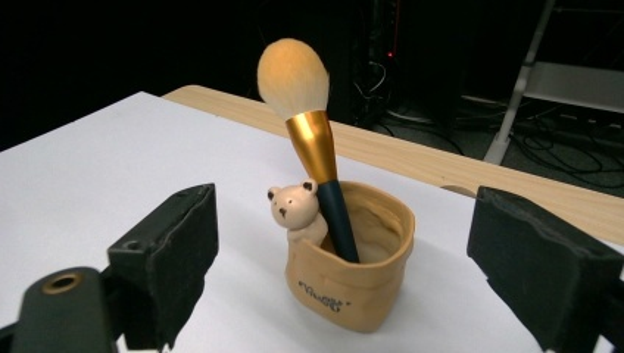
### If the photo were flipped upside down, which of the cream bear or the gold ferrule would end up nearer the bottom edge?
the gold ferrule

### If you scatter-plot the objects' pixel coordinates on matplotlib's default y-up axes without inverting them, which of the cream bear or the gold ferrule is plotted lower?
the gold ferrule

